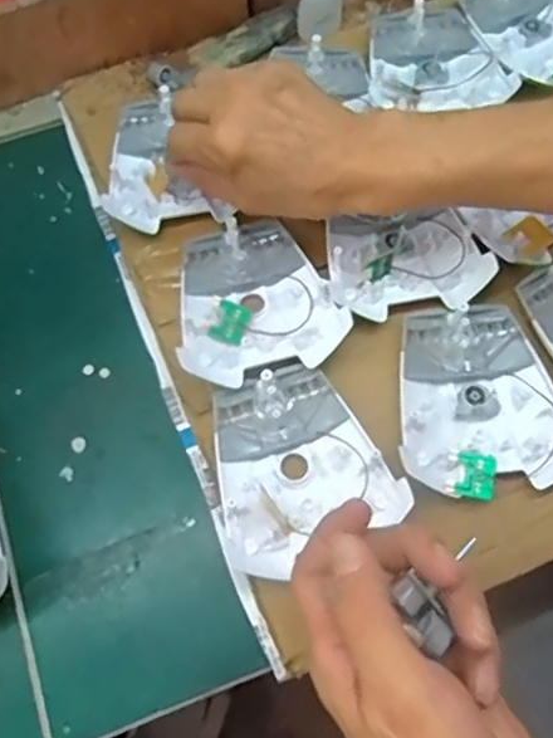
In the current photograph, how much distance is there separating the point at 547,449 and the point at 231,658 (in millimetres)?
209

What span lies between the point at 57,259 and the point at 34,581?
0.684 ft

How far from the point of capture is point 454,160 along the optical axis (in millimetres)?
367

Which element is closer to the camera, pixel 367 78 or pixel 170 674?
pixel 170 674

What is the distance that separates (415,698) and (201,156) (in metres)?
0.279

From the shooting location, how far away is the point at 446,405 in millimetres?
428

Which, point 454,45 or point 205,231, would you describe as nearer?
point 205,231

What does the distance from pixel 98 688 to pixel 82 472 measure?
4.57 inches

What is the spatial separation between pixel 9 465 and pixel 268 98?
26.5cm

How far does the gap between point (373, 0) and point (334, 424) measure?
1.200 feet

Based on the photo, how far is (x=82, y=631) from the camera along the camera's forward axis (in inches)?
15.74

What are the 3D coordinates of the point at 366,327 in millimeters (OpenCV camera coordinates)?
(55, -27, 440)

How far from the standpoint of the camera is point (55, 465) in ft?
1.417

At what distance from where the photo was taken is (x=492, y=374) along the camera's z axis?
1.421 feet

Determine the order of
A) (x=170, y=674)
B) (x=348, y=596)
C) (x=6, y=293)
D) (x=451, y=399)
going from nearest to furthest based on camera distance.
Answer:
(x=348, y=596) < (x=170, y=674) < (x=451, y=399) < (x=6, y=293)

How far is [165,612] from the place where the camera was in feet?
1.320

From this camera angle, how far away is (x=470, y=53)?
506mm

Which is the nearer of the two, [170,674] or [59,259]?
[170,674]

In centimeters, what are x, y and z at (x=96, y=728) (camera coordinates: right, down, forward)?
(-9.4, 18.4, 38.2)

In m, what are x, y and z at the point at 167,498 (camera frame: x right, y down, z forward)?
(-0.065, 0.075, 0.425)

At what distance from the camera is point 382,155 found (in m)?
0.381

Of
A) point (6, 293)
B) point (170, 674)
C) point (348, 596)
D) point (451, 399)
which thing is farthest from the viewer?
point (6, 293)

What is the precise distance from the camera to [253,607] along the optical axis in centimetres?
40.2
